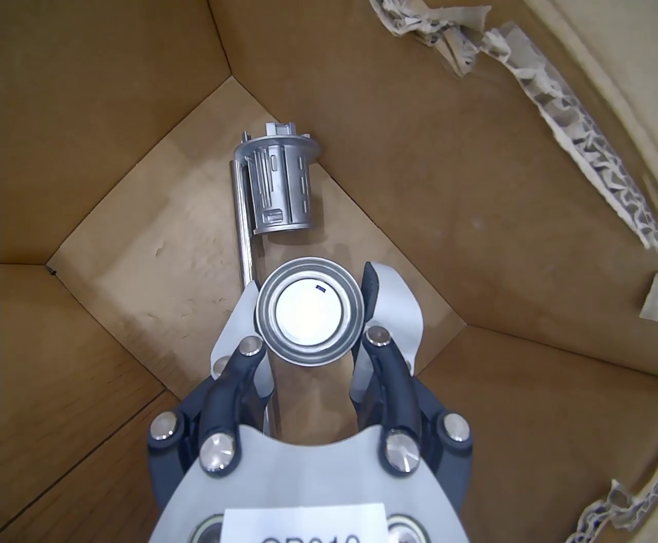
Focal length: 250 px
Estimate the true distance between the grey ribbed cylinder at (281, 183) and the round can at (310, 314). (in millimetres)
96 millimetres
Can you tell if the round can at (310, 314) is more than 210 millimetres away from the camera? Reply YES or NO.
NO
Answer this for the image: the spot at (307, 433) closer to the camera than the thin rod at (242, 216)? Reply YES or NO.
NO
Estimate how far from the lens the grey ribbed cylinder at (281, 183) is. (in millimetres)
153 millimetres
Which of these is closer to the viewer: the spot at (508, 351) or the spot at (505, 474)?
The spot at (505, 474)
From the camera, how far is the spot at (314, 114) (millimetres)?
149 millimetres
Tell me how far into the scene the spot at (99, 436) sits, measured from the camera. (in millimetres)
135 millimetres
